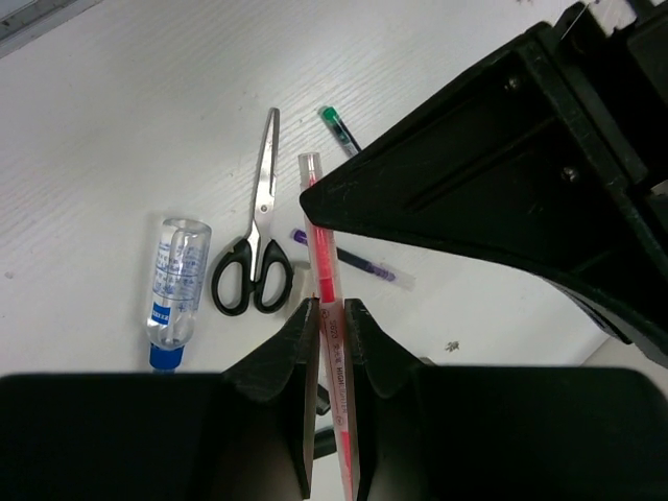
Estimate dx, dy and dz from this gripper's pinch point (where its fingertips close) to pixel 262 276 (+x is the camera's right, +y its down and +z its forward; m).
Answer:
(-0.053, 0.000, 0.170)

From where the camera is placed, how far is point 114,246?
0.882 feet

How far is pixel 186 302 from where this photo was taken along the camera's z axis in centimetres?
27.5

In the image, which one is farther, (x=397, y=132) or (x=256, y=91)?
(x=256, y=91)

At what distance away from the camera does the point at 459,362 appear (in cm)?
49.4

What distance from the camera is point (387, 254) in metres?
0.380

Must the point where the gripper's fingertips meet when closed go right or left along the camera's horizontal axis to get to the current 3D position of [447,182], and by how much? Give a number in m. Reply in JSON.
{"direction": "right", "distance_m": 0.035}

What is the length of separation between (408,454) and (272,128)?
0.886ft

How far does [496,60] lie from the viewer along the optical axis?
0.365 feet

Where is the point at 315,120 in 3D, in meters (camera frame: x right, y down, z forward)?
(-0.011, -0.094, 0.303)

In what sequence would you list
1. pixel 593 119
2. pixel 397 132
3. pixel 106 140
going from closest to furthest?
pixel 593 119 → pixel 397 132 → pixel 106 140

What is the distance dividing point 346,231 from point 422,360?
13.82 inches

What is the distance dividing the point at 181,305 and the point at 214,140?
0.369ft

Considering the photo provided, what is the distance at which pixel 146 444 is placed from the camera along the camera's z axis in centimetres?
3.1

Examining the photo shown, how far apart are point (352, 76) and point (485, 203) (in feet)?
0.714

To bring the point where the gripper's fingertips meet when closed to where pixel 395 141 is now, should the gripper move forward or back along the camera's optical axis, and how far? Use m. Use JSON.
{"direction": "back", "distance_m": 0.022}

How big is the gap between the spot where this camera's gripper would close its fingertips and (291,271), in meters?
0.184

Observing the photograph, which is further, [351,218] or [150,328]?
[150,328]

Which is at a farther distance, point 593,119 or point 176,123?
point 176,123

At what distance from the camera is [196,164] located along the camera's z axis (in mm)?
275

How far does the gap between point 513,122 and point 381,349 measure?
7.5 centimetres

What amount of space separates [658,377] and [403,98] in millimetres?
595

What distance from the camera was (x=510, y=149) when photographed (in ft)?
0.379

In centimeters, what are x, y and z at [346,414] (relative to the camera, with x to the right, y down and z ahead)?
(0.6, 6.2, 15.2)

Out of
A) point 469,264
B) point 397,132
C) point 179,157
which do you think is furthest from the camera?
point 469,264

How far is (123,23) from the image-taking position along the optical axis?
9.08 inches

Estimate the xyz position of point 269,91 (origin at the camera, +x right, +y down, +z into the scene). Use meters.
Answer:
(-0.042, -0.108, 0.281)
